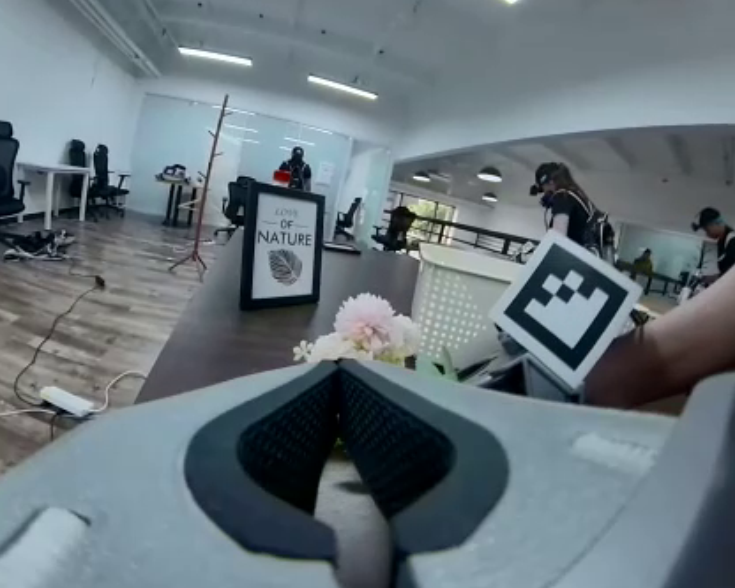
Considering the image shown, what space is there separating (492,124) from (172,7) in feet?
17.556

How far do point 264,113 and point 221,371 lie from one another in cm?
533.9

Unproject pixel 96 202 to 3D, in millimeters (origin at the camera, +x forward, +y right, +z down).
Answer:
(2924, -4396, -1241)

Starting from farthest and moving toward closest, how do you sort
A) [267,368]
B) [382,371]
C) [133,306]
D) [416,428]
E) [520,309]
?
[133,306] → [267,368] → [520,309] → [382,371] → [416,428]

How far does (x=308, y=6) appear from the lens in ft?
7.587

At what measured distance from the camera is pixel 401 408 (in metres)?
0.081

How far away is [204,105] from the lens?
3.544 m

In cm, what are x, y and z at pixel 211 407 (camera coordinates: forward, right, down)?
(7.3, -4.6, 3.6)

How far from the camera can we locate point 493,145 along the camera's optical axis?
10.260 feet

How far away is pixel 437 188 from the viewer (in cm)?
507.0

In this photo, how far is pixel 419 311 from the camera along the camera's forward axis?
378 mm

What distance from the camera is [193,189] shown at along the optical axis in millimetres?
3697

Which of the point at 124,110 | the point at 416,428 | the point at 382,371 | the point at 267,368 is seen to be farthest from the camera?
the point at 124,110

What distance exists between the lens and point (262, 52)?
3388 millimetres

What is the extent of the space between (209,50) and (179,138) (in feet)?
5.648

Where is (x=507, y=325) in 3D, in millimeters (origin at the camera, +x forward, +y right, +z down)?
(150, 80, 20)

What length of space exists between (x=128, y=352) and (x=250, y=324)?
137.8cm

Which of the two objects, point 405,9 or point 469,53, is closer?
point 405,9

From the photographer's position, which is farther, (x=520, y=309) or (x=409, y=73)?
(x=409, y=73)

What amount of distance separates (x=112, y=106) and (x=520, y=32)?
6.257 metres

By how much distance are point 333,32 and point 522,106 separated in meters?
3.079

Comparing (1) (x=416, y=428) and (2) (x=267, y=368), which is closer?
(1) (x=416, y=428)

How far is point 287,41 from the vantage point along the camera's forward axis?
3.064 m
